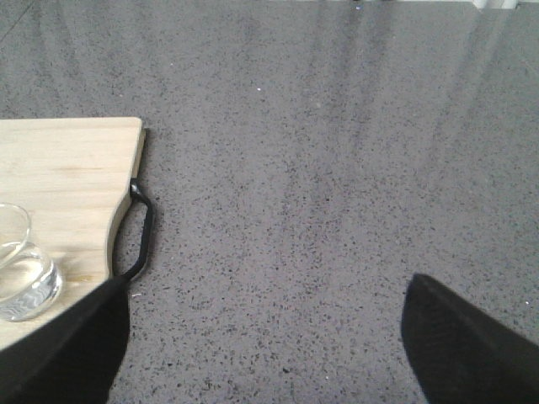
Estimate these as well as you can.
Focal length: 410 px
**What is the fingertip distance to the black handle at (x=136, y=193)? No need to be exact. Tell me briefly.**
I'd put it at 0.25 m.

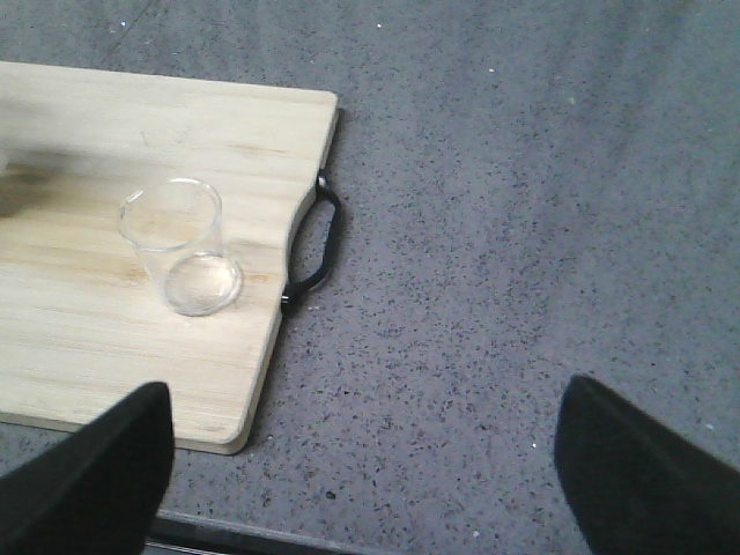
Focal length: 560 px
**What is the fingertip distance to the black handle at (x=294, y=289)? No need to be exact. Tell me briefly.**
I'd put it at 0.21 m.

